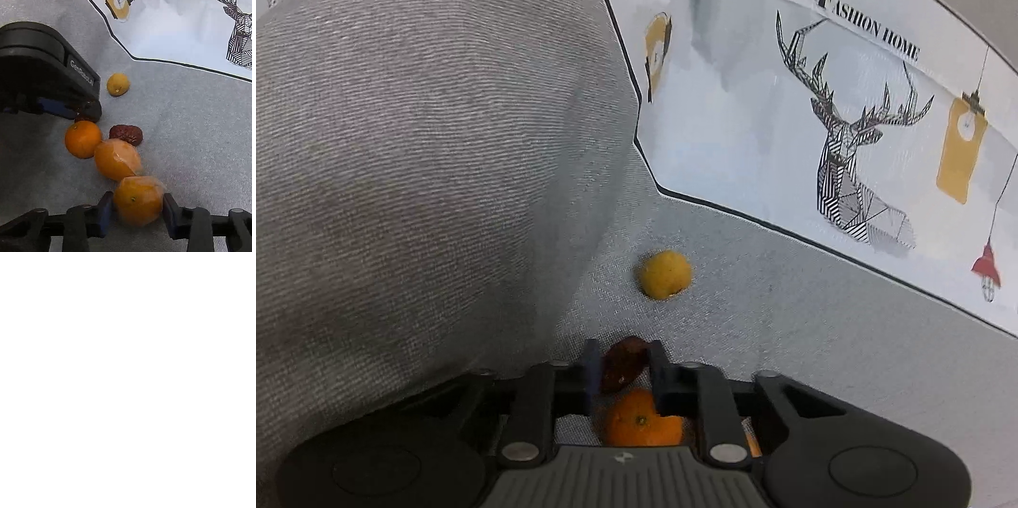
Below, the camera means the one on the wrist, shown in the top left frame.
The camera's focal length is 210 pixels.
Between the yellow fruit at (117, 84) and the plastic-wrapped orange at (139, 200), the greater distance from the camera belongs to the yellow fruit.
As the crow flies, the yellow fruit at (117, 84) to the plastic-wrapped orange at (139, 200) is 16.1cm.
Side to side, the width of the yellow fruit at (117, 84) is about 2.9cm.
